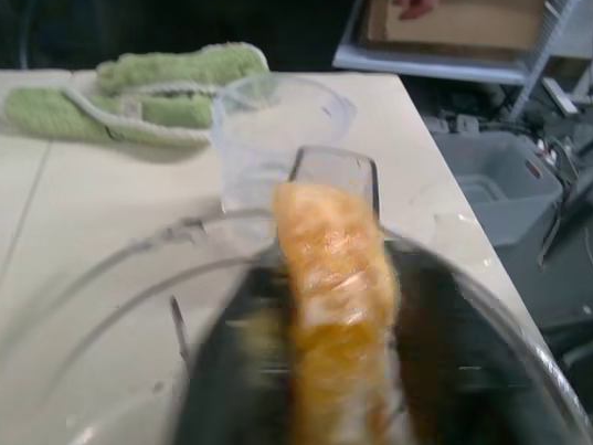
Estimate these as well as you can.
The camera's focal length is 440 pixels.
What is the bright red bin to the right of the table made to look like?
The bin to the right of the table is grey, not bright red.
Is pixel (487, 258) more in the foreground than pixel (417, 137)? Reply YES or NO.
YES.
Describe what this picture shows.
A blurry orange and white object is held up close to the camera above a pale table, with a clear plastic container and a folded cloth behind it and a bin off to the right.
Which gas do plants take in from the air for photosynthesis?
Carbon dioxide
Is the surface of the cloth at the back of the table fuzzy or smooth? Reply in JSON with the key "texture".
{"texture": "fuzzy"}
When you look at this photo, can you tell me which of the two, the point at pixel (335, 325) or pixel (53, 113), is positioned farther away from the camera that took it?
Pixel (53, 113).
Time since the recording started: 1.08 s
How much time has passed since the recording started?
1.08 seconds
